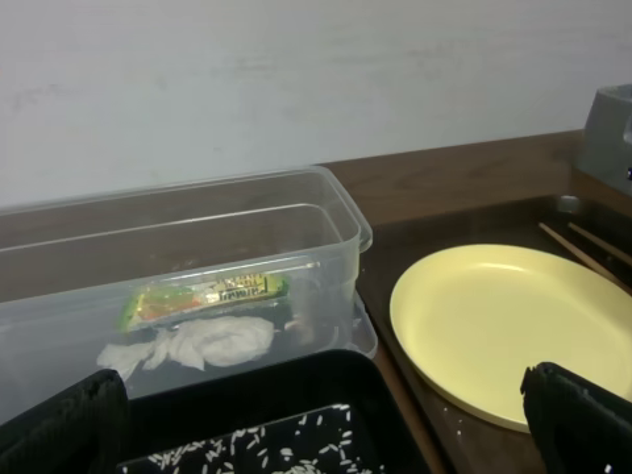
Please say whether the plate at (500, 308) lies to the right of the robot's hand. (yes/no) Yes
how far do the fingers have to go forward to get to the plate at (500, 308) 212 millimetres
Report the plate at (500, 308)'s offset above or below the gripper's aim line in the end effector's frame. Down 130 millimetres
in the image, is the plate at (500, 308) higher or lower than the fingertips Higher
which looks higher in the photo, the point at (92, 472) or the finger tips The finger tips
